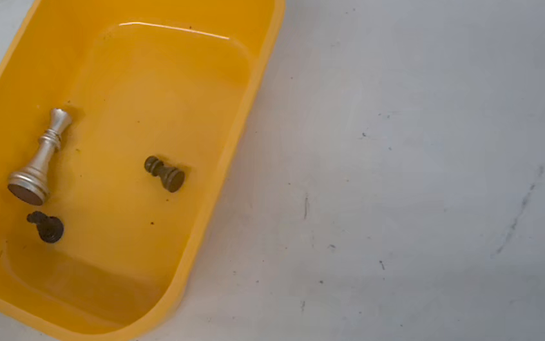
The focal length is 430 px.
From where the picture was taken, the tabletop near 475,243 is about 0.286 m away.
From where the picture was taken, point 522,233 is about 0.290 m away.
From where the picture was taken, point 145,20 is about 0.341 m away.
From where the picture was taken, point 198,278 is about 0.266 m away.
